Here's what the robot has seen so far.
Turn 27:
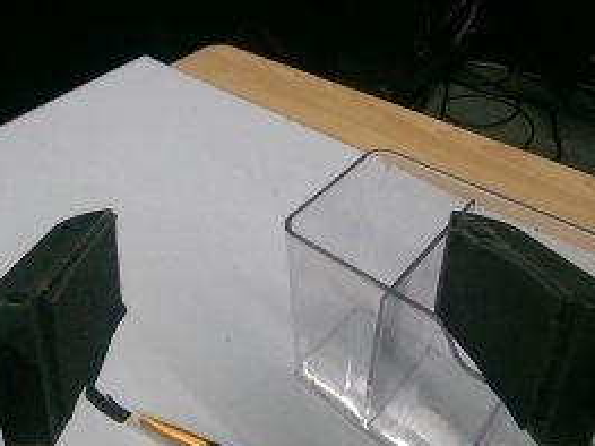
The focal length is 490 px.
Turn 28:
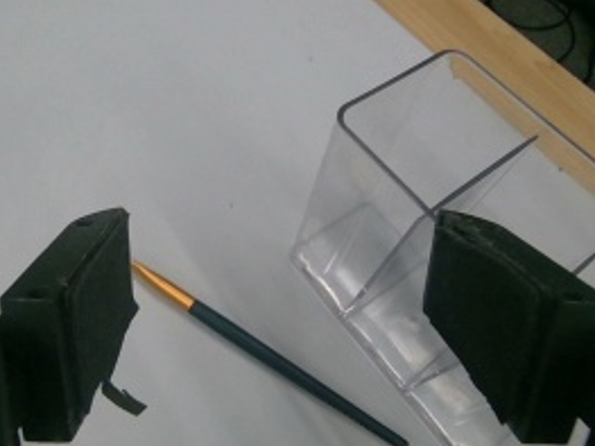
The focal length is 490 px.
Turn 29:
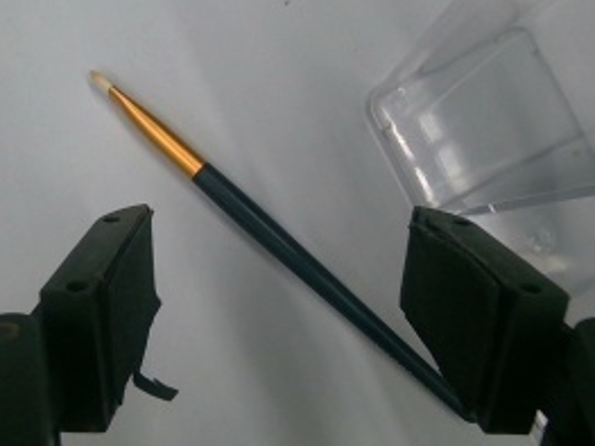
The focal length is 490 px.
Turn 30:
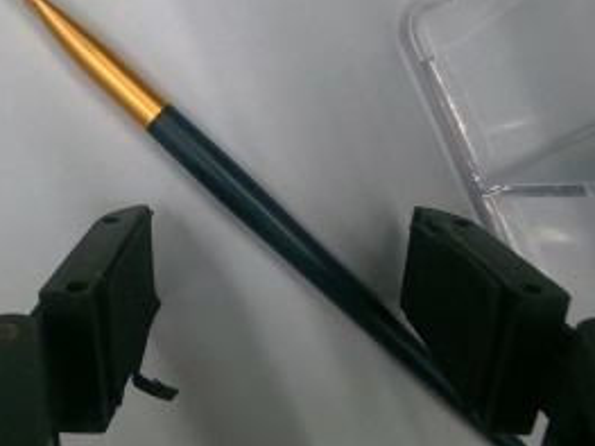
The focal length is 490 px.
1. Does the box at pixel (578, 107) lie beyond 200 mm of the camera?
no
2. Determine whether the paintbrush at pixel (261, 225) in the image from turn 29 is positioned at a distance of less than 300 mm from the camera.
yes
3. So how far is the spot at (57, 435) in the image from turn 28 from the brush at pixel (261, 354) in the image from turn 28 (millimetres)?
Somewhere around 148 mm.
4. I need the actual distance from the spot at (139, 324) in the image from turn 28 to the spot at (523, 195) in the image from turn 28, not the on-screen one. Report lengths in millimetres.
Best guess: 168 mm.
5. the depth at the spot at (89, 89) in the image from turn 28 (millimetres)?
It's roughly 277 mm from the lens.
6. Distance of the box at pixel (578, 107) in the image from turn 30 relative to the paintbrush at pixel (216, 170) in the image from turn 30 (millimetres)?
I get 80 mm.
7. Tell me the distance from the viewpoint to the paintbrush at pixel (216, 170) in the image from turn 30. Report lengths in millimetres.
Approximately 98 mm.
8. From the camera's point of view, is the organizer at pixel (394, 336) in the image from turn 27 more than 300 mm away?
no
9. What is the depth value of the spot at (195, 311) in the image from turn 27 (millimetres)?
Roughly 272 mm from the viewpoint.
